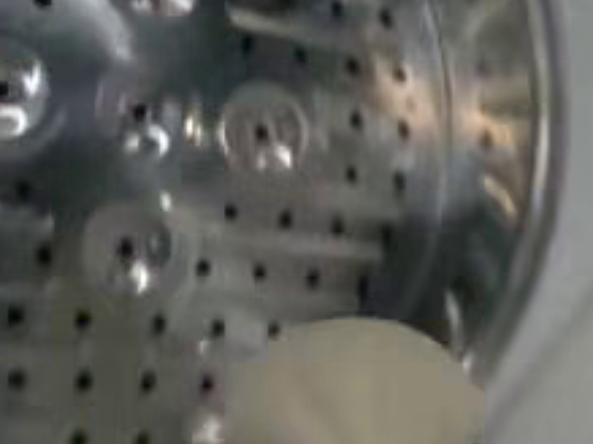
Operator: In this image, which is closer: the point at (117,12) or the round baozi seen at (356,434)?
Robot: the round baozi seen at (356,434)
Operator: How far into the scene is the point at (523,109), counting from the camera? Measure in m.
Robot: 0.358 meters
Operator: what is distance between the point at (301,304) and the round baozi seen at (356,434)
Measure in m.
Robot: 0.160 meters
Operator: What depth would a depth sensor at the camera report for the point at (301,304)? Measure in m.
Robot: 0.374 meters
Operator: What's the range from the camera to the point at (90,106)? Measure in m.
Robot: 0.341 meters
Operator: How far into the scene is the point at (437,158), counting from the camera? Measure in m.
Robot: 0.388 meters
